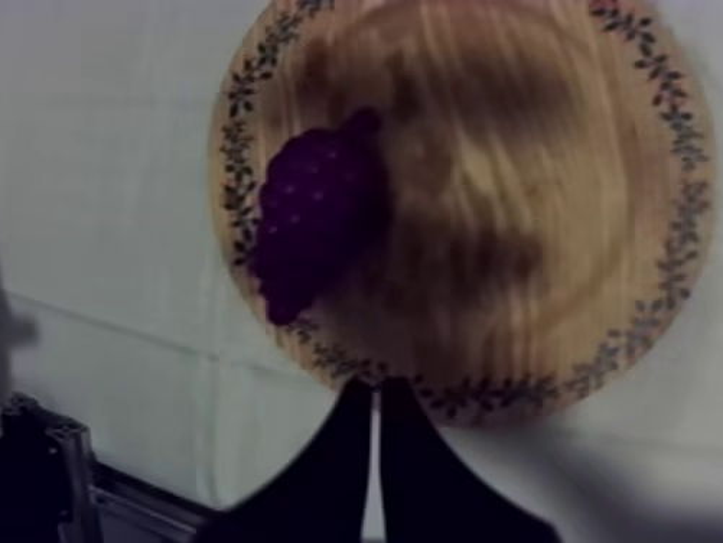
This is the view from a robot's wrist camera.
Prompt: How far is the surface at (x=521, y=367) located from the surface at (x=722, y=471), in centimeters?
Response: I get 16.6 centimeters.

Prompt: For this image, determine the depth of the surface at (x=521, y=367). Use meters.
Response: 0.321 meters from the camera.

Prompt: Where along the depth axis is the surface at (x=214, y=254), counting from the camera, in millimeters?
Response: The surface at (x=214, y=254) sits about 369 millimeters away.

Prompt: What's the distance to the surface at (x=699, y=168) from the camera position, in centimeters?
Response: Looks like 27.3 centimeters.

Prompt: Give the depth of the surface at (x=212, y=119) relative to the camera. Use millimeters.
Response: I'd say 348 millimeters.

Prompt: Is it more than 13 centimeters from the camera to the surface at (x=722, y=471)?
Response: yes

